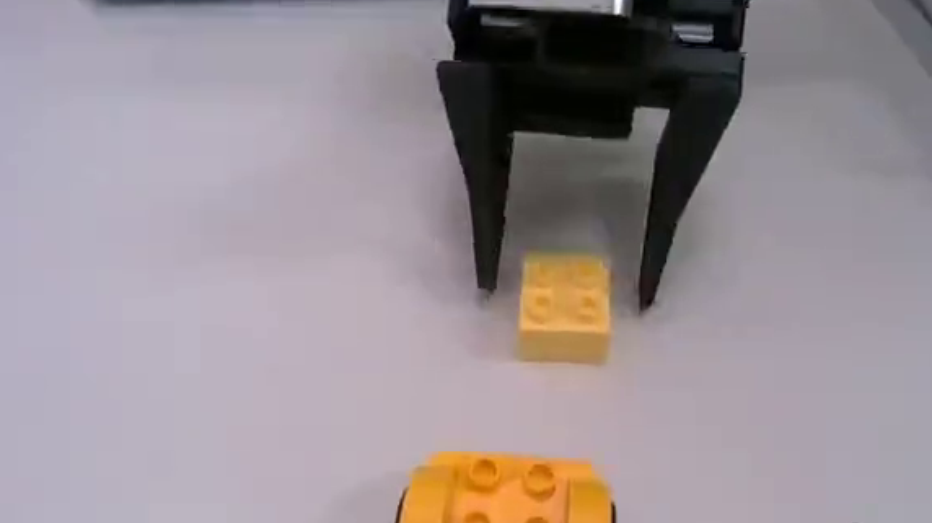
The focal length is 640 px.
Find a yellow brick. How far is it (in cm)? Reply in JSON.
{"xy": [562, 307], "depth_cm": 22.7}
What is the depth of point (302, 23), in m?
0.376
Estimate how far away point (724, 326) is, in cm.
24.5
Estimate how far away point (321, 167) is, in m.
0.299
